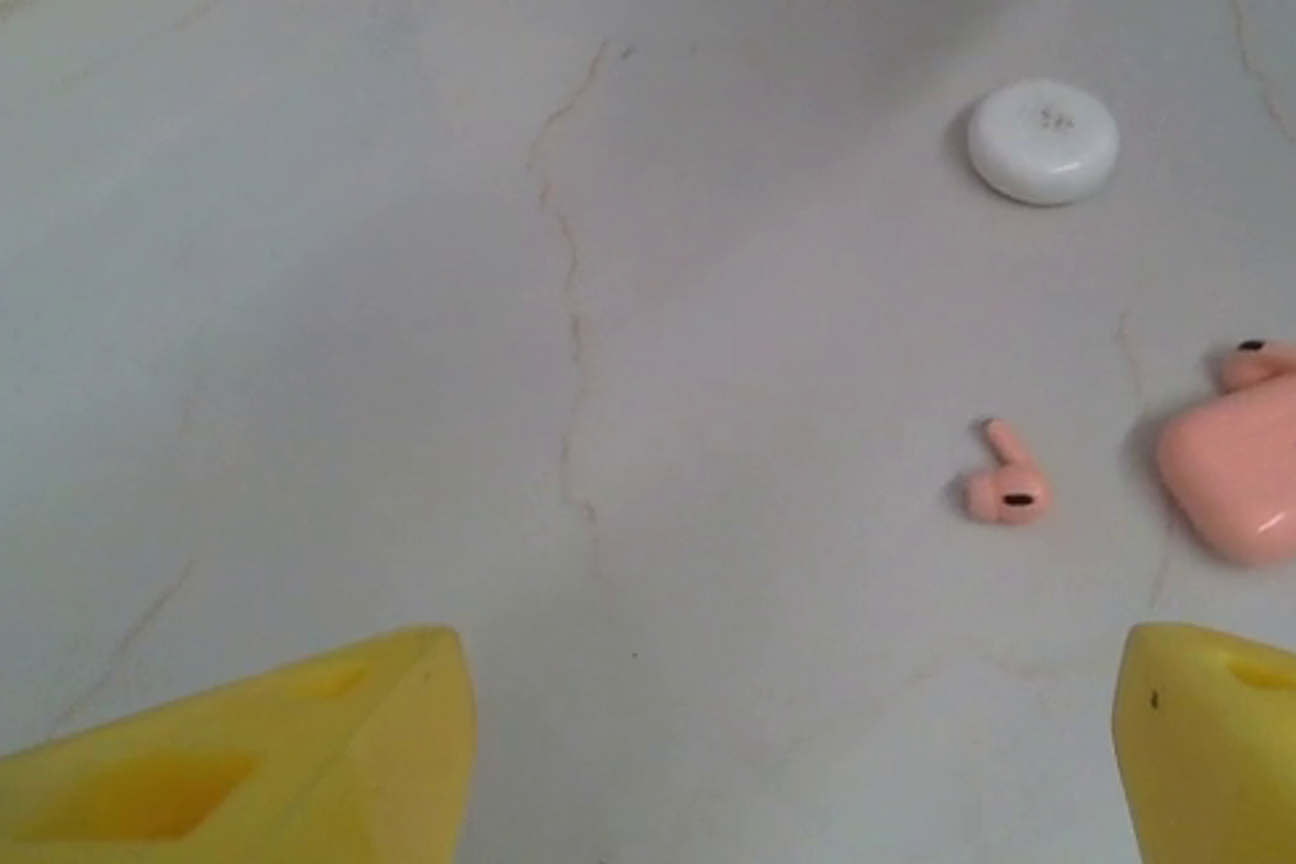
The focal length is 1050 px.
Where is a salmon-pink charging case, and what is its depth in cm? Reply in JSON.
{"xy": [1284, 465], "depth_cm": 26.6}
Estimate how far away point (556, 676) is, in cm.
25.9
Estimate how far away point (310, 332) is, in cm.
32.6
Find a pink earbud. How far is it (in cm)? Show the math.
Location: (1009, 492)
Edges: (974, 472), (1041, 472)
Span in the image = 1041 - 974 = 67 px
Real span ~ 1.7 cm
Depth = focal length * real span / span in the image = 1050 * 1.7 / 67 = 26.6 cm
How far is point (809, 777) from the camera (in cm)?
24.2
